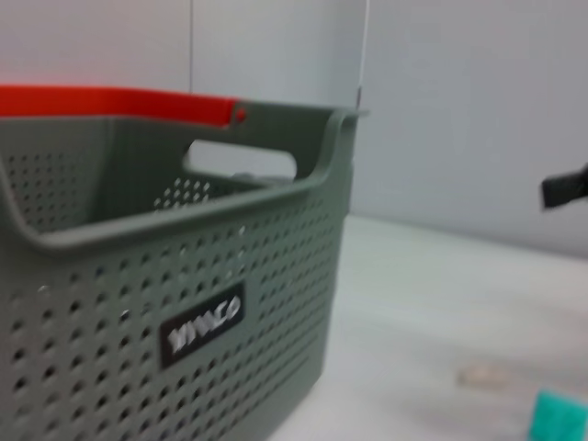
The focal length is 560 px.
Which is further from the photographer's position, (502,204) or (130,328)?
(502,204)

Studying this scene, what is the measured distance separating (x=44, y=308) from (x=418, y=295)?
0.473 metres

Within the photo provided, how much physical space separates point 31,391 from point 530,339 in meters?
0.449

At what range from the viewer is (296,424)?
1.189 ft

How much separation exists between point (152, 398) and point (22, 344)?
70 millimetres

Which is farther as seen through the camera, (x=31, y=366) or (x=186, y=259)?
(x=186, y=259)

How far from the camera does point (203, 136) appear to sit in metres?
0.472

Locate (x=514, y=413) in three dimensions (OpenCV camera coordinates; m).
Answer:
(0.158, 0.133, 0.395)

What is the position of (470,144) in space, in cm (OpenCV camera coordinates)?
(27.2, -11.9, 84.3)

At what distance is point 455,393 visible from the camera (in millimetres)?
414

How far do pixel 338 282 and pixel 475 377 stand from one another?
8.73 inches

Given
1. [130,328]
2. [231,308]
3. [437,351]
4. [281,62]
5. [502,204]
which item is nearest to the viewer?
[130,328]

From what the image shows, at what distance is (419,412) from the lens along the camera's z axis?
38.8 cm

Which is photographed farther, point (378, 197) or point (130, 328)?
point (378, 197)

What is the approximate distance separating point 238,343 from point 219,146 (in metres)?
0.438

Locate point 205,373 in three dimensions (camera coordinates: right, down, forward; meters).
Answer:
(-0.039, 0.070, 0.263)

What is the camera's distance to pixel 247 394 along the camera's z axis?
0.302 metres

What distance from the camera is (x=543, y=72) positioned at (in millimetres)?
778

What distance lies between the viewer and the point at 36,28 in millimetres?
434

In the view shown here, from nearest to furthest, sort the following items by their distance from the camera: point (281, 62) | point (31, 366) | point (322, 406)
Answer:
point (31, 366) < point (322, 406) < point (281, 62)

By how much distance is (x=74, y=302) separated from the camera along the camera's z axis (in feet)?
0.638

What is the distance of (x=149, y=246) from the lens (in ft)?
0.707

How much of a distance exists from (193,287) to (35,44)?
0.298 metres
